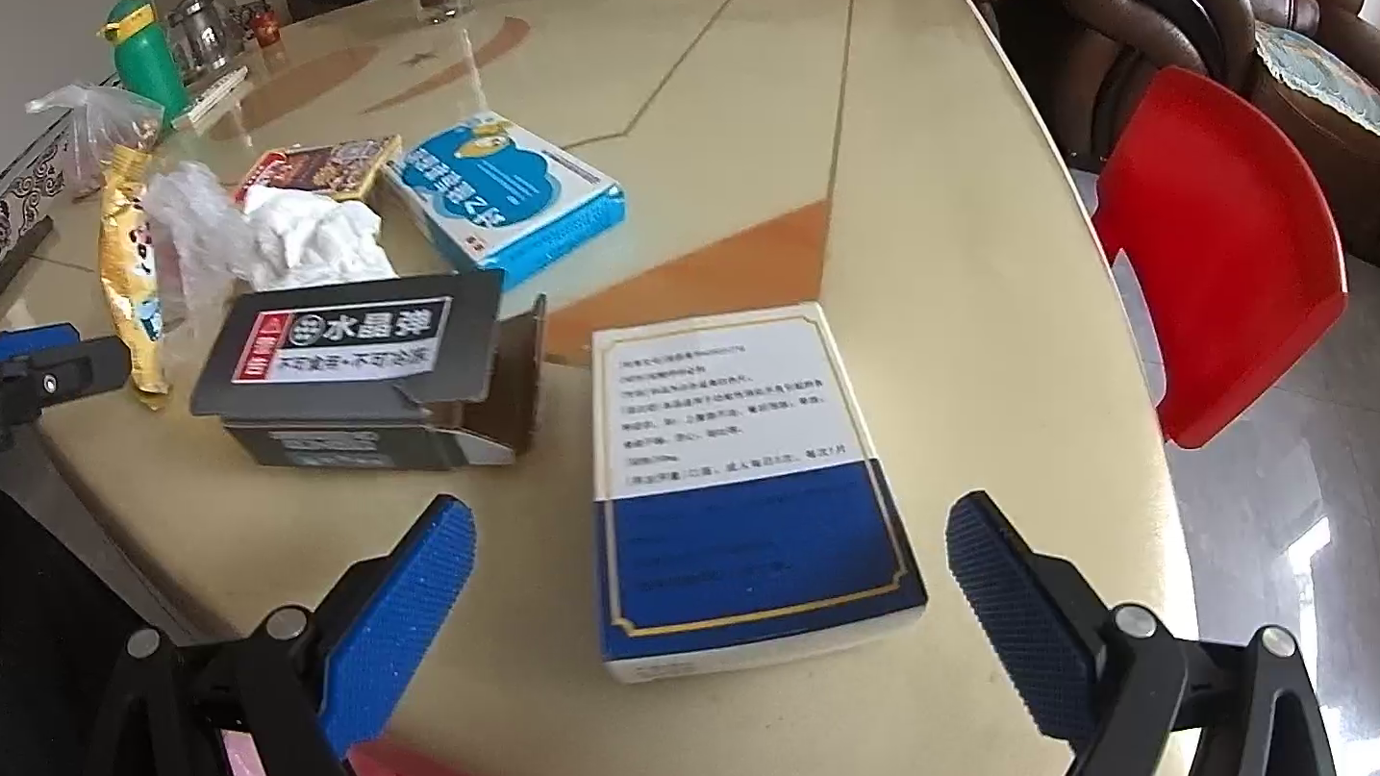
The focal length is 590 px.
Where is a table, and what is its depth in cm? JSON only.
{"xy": [765, 96], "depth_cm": 29.4}
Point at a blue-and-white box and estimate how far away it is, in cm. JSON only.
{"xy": [755, 491], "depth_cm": 11.5}
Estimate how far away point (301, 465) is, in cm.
15.0
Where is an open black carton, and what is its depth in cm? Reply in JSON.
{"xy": [350, 357], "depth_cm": 13.8}
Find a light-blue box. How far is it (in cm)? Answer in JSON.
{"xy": [508, 199], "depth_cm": 20.1}
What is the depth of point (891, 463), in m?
0.144
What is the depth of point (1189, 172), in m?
0.314
